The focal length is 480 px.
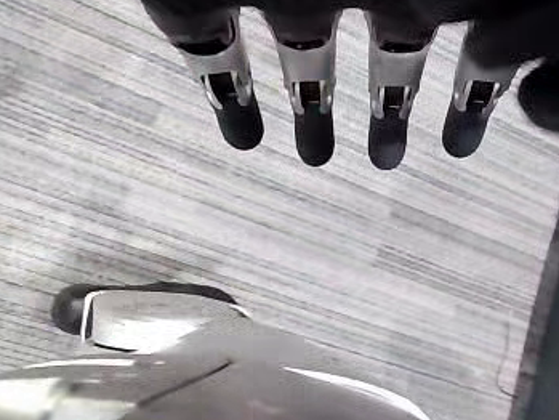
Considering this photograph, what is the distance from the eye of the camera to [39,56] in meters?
0.617

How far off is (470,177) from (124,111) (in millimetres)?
451

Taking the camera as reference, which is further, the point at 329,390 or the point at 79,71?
the point at 79,71

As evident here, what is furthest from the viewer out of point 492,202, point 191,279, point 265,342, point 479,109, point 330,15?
point 492,202

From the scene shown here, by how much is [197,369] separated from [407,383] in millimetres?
499

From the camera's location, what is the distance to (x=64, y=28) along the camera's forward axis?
62.6cm

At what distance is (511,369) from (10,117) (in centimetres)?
68.9

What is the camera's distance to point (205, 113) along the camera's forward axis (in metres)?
0.633

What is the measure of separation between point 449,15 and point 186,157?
0.566 m

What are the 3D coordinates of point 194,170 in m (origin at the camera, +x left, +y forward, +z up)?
(0.097, 0.618, 0.044)

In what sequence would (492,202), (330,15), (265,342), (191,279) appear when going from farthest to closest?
(492,202) → (191,279) → (265,342) → (330,15)

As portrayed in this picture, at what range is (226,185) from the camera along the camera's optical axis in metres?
0.620

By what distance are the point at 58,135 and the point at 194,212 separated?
16.1 cm

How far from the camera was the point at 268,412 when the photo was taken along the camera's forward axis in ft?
0.414

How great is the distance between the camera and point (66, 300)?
1.851ft

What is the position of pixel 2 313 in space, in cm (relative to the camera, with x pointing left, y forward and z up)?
(28.5, 56.5, -11.2)

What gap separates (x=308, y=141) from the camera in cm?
17.6

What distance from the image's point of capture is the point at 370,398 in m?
0.153

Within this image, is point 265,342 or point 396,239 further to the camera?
point 396,239

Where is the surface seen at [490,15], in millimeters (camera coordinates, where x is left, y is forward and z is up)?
(-28, 64, 26)

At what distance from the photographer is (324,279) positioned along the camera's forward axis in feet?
2.022

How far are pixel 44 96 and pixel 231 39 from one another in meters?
0.543

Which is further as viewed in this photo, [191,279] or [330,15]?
[191,279]
